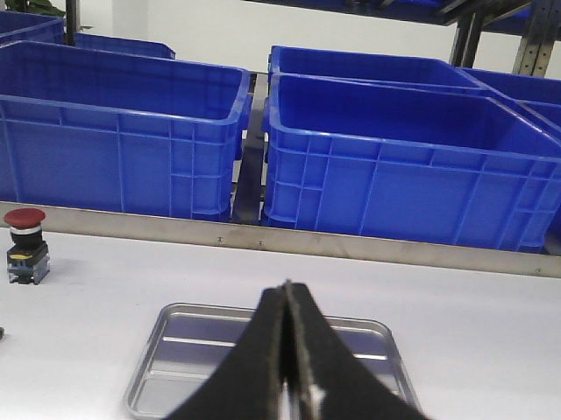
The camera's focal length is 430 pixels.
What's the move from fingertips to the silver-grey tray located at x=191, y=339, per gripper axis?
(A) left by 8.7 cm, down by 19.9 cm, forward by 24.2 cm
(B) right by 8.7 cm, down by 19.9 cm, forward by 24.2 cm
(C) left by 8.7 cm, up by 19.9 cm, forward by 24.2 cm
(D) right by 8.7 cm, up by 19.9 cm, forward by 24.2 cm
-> A
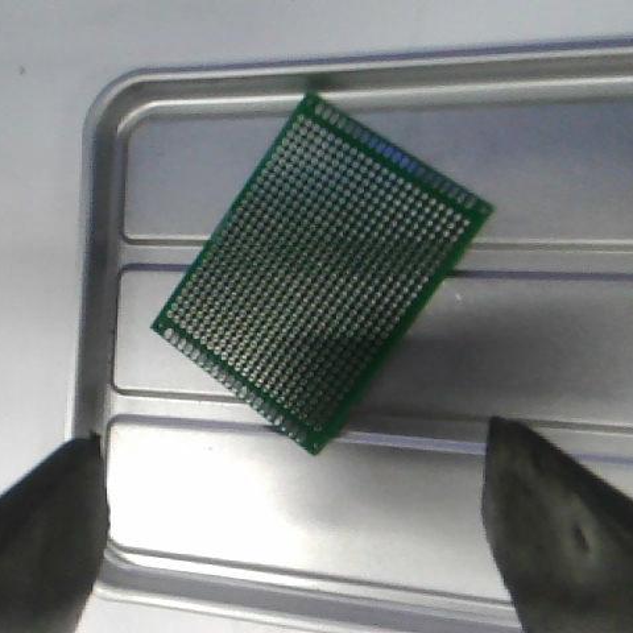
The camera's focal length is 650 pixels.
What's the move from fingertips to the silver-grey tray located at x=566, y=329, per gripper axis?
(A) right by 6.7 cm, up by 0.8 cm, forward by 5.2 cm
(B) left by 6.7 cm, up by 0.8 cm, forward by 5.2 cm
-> A
